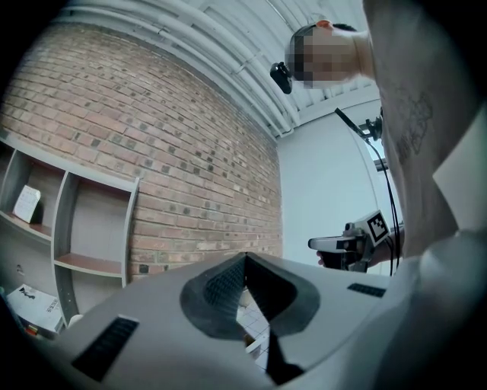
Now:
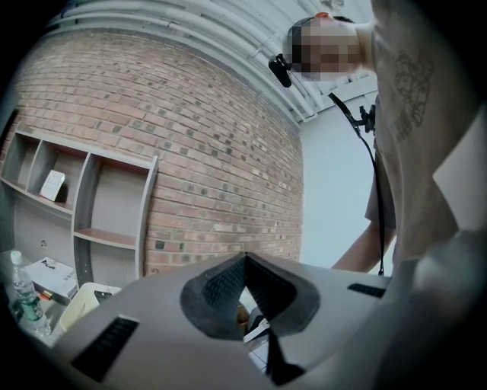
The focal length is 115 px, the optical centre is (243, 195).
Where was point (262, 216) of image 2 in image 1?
[245, 231]
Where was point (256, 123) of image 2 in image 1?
[236, 140]
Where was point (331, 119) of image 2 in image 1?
[307, 134]
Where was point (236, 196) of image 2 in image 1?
[218, 214]
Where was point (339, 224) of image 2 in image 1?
[317, 232]
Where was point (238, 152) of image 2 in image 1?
[219, 169]
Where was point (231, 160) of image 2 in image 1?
[213, 177]
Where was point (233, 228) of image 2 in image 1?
[216, 246]
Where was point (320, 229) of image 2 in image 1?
[300, 238]
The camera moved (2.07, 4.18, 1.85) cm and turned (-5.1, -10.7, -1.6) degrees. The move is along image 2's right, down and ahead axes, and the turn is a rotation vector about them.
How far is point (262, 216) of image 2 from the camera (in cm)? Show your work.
In image 1: (245, 231)
Lens distortion: small
With the camera's turn undone = (245, 231) rotated by (5.1, 10.7, 1.6) degrees = (266, 221)
Shift in y = 221 - 216 = 5 px, too small to triangulate
Depth by eye ≈ 84.0 cm
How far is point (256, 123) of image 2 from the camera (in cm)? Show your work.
In image 1: (236, 140)
Lens distortion: too large to triangulate
Depth by eye ≈ 91.0 cm
